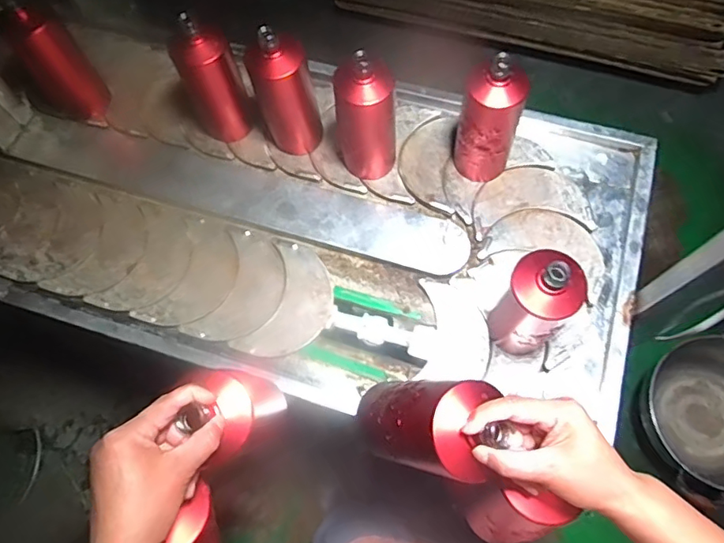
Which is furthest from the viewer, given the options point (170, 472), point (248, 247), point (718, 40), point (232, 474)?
point (718, 40)

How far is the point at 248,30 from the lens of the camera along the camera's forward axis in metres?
1.836

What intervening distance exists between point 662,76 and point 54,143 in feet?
5.240

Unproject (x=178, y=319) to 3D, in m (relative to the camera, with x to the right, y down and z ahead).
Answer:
(-0.264, 0.069, 0.785)

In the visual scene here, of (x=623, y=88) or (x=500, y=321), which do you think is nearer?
(x=500, y=321)

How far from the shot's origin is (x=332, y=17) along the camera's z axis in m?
1.778

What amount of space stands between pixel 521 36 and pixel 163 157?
123.2 centimetres

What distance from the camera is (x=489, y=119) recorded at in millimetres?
711

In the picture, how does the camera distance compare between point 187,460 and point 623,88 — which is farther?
point 623,88

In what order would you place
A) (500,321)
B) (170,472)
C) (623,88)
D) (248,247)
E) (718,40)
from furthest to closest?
(623,88)
(718,40)
(248,247)
(500,321)
(170,472)

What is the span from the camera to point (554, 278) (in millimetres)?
564

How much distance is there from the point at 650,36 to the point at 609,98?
0.229 meters

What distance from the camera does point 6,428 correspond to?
1335 millimetres

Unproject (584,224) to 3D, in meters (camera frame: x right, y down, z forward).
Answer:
(0.332, -0.070, 0.799)

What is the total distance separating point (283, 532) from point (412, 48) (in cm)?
150.3

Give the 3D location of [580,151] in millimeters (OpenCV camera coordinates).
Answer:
(349, -191, 856)

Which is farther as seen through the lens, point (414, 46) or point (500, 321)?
point (414, 46)

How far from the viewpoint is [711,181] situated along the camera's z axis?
62.51 inches

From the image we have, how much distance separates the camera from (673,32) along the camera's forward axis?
147.0cm

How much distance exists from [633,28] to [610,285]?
43.15 inches

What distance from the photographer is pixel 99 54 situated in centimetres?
100.2

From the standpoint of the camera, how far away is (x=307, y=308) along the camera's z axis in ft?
2.536

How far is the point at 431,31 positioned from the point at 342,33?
29.6 centimetres
